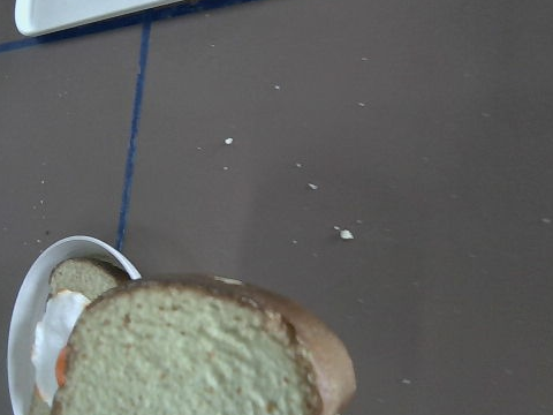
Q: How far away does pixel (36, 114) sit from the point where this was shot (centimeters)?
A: 53.5 cm.
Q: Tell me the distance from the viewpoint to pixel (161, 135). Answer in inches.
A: 16.5 in.
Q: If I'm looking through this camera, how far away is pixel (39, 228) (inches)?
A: 20.2 in.
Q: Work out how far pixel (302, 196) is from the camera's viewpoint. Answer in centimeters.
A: 33.8 cm.
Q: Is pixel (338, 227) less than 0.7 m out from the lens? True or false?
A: True.
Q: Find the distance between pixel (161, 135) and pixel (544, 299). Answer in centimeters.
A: 29.0 cm.
